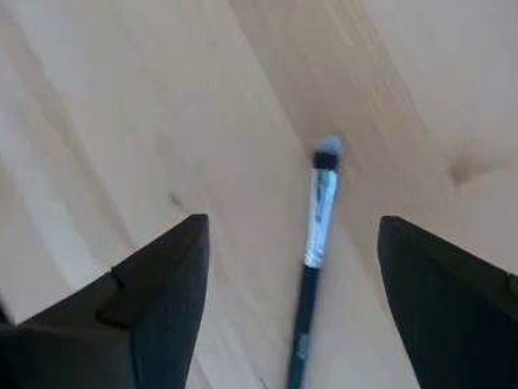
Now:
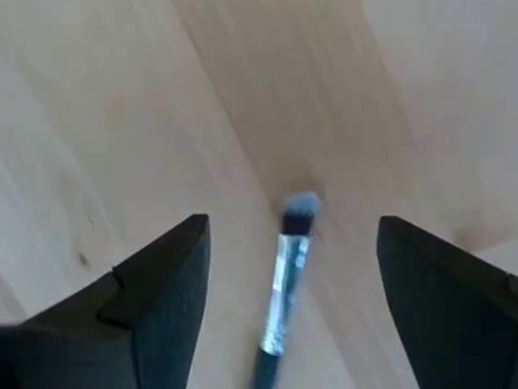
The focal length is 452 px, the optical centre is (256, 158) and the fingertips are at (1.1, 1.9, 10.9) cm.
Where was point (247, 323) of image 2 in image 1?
[291, 243]
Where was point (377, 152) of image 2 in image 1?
[382, 104]
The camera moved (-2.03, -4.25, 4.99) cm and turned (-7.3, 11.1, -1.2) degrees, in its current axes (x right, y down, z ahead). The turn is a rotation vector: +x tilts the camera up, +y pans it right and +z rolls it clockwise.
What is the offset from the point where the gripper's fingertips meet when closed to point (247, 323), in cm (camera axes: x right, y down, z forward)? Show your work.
Match in image 1: (291, 243)
Lens distortion: small
Without the rotation = (291, 243) rotated by (7.3, -11.1, 1.2) degrees = (202, 184)
Disparity in y = 184 - 323 = -139 px
Pixels from centre = 184 - 158 = 26 px
Depth = (focal length * move down - pixels from centre * move ahead) / disparity = (452 * (-4.25) - 26 * 4.99) / (-139) = (-1921 - 129.74) / (-139) = -2050.74 / (-139) = 14.8 cm
Right of the camera = (x - centre x) * depth / focal length = (247 - 256) * 14.8 / 452 = -0.3 cm
Down from the camera = (y - centre y) * depth / focal length = (323 - 158) * 14.8 / 452 = 5.4 cm
From the fingertips = (right, down, depth) - fingertips = (-0.3, 5.4, 14.8) - (1.1, 1.9, 10.9) = (-1.4, 3.5, 3.9) cm
If I closed now, would that point be between the fingertips? no
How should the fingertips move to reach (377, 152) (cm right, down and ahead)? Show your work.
Match in image 1: (382, 104)
Lens distortion: small
Without the rotation = (382, 104) rotated by (7.3, -11.1, 1.2) degrees = (295, 49)
Disparity in y = 49 - 152 = -103 px
Pixels from centre = 49 - 158 = -109 px
Depth = (focal length * move down - pixels from centre * move ahead) / disparity = (452 * (-4.25) - (-109) * 4.99) / (-103) = (-1921 - (-543.91)) / (-103) = -1377.09 / (-103) = 13.4 cm
Right of the camera = (x - centre x) * depth / focal length = (377 - 256) * 13.4 / 452 = 3.6 cm
Down from the camera = (y - centre y) * depth / focal length = (152 - 158) * 13.4 / 452 = -0.2 cm
From the fingertips = (right, down, depth) - fingertips = (3.6, -0.2, 13.4) - (1.1, 1.9, 10.9) = (2.5, -2.1, 2.5) cm
If I closed now, would that point be between the fingertips? no
